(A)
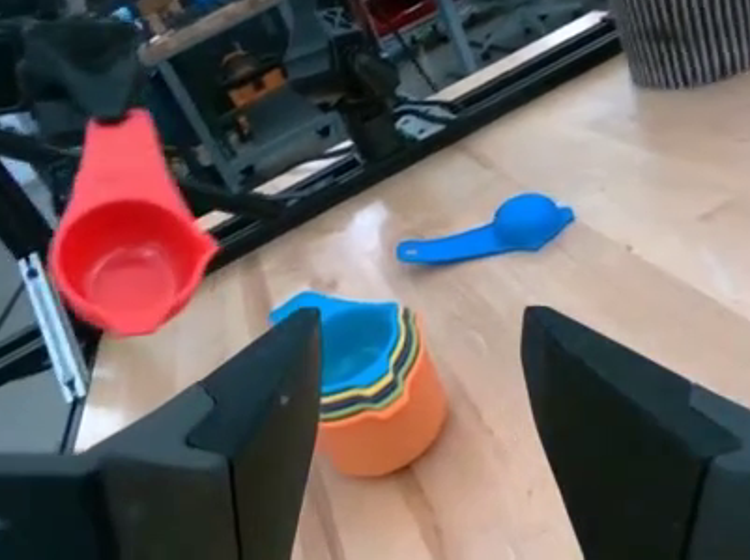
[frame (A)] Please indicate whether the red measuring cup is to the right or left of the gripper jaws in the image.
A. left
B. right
A
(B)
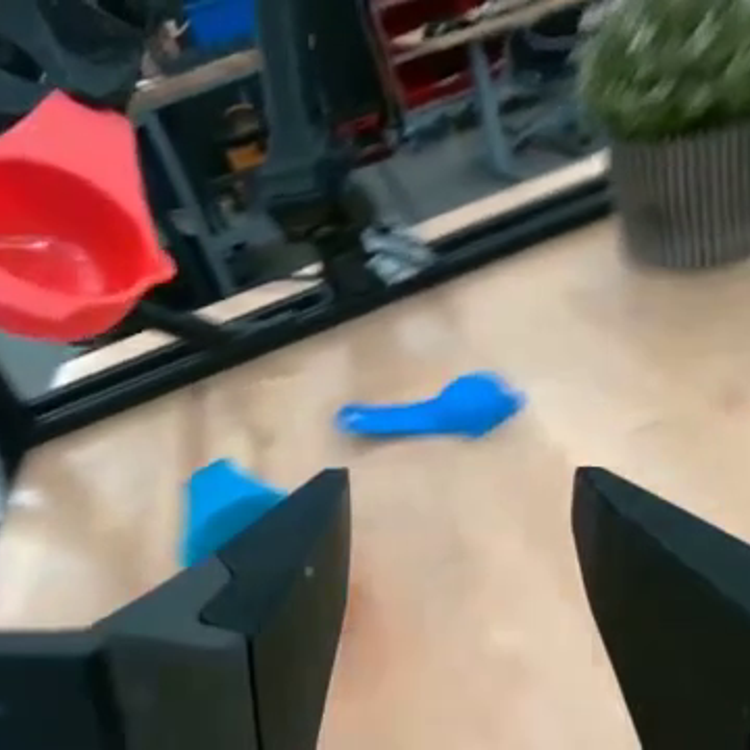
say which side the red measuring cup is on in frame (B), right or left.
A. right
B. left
B
